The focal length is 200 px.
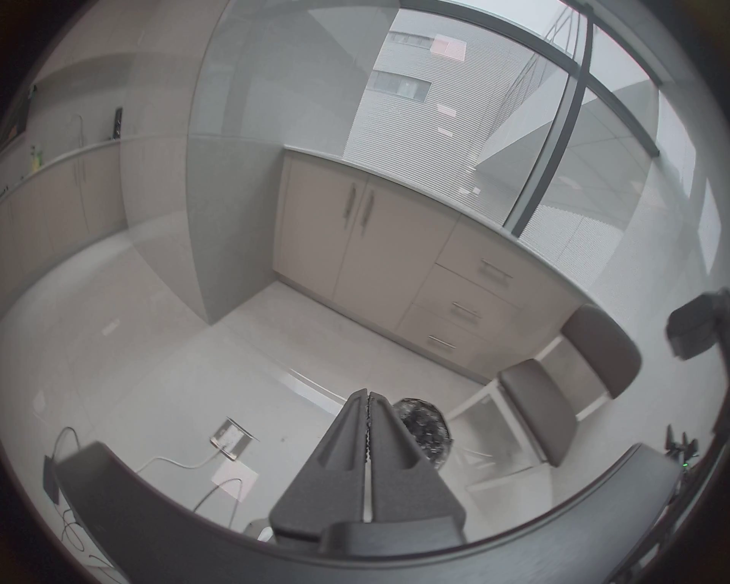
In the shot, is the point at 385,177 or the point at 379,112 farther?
the point at 379,112

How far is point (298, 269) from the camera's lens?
3.394ft

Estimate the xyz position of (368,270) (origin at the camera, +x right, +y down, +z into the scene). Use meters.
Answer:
(0.022, -0.097, 0.893)

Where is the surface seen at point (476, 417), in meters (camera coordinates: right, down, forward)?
(0.606, 0.673, 0.853)

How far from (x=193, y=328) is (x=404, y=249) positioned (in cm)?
104.3

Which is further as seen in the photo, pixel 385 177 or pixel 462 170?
pixel 462 170

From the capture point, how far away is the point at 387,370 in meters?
0.959

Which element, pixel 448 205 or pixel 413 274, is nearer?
pixel 448 205

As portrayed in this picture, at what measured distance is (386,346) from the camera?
3.556 feet

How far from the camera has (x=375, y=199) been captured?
2.375 ft

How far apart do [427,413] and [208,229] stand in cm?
99.9

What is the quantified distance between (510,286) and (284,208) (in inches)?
42.47

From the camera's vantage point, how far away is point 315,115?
740 millimetres

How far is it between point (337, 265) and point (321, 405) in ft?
2.059

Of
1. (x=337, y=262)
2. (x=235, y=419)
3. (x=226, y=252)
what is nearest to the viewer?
(x=235, y=419)

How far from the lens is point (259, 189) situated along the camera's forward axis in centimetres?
72.1

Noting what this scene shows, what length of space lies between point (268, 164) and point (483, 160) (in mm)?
1106

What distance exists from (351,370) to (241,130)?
1.076 metres

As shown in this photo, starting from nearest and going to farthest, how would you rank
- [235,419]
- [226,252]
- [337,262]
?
[235,419] → [226,252] → [337,262]

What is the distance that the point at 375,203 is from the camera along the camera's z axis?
73.1 cm

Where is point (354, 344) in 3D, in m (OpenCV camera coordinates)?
(-0.052, 0.279, 1.031)

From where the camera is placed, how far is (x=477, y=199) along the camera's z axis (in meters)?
0.987

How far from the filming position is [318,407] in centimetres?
70.9
